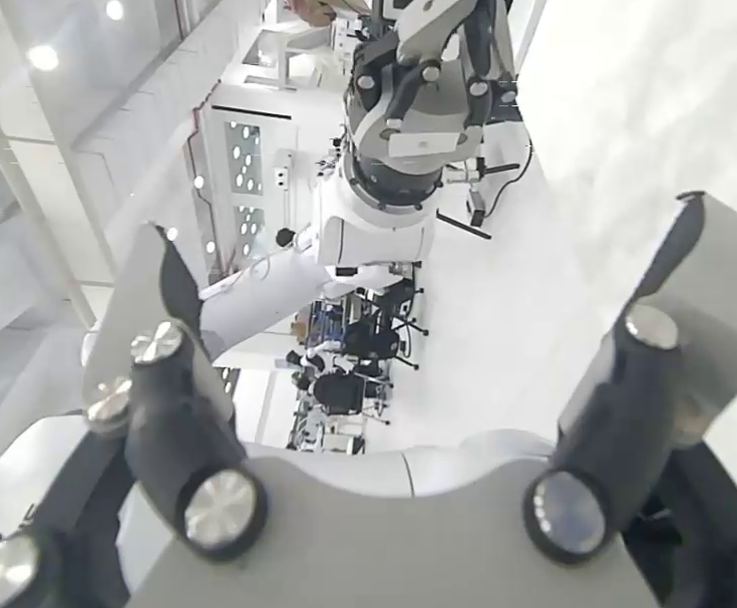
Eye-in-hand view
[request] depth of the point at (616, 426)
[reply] ~0.07 metres
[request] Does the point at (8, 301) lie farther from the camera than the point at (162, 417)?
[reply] Yes
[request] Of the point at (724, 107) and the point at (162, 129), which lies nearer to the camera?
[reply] The point at (724, 107)
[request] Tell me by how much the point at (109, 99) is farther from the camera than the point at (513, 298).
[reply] ~1.61 metres
